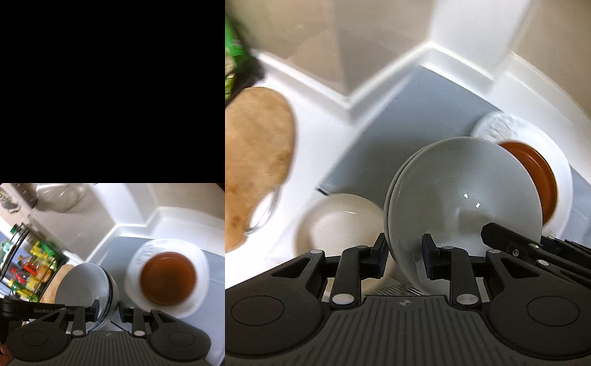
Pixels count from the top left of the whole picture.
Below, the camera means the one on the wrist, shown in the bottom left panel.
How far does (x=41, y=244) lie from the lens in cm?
52.8

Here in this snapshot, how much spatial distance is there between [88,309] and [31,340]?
6.7 cm

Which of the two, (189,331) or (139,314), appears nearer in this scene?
(189,331)

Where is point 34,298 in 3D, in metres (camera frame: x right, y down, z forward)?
(-0.506, 0.137, 0.568)

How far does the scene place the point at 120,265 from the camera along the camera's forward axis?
365 mm

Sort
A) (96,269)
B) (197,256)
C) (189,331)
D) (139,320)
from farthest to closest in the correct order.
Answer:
(197,256)
(96,269)
(139,320)
(189,331)

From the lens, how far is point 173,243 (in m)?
0.250

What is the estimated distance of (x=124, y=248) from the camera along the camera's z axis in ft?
1.285

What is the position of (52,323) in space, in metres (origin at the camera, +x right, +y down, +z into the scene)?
(-0.040, 0.032, 0.061)

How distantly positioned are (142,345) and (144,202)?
1.308 feet

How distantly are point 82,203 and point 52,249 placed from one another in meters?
0.364

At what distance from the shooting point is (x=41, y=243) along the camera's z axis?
528 millimetres

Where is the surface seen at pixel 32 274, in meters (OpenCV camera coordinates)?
(-0.489, -0.025, 0.535)

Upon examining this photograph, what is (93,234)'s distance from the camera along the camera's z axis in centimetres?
38.1

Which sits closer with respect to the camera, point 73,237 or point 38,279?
point 73,237

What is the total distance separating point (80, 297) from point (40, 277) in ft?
1.730

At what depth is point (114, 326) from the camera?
0.271m

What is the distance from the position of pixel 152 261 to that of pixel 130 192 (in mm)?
222

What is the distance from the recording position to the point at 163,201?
0.304 metres

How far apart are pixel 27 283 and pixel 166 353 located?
2.385 feet

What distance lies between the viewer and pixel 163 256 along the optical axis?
0.870ft

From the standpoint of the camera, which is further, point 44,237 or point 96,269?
point 44,237

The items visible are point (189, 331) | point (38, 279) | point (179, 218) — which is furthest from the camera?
point (38, 279)
